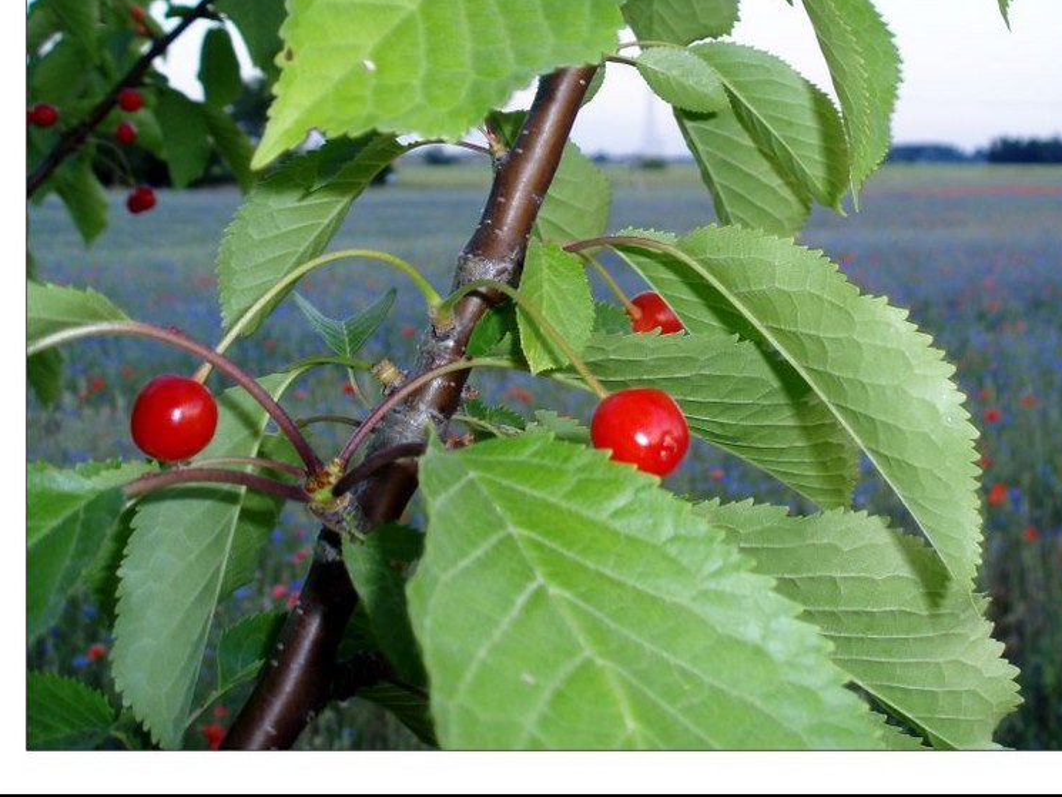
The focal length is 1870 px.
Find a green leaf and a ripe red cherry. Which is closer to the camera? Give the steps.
Green leaf: at (605, 616), depth ≈ 28.1 cm
Ripe red cherry: at (642, 429), depth ≈ 32.7 cm
Depths: 28.1 < 32.7
Closer to the camera: green leaf
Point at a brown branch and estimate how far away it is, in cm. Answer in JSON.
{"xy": [438, 401], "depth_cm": 35.0}
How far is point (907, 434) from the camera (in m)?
0.34
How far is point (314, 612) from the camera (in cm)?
34.9
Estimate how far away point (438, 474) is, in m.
0.30
